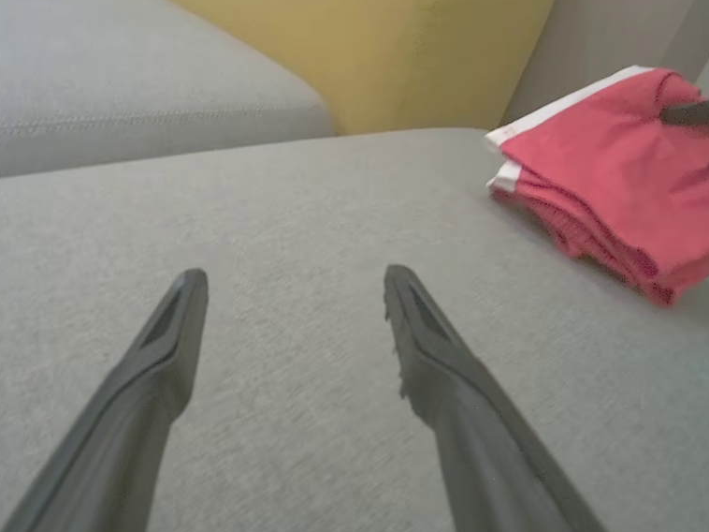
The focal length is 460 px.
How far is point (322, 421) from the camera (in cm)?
17.3
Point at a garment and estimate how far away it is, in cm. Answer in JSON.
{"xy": [664, 199], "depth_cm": 29.4}
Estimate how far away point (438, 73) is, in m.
0.659
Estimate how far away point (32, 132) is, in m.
0.454
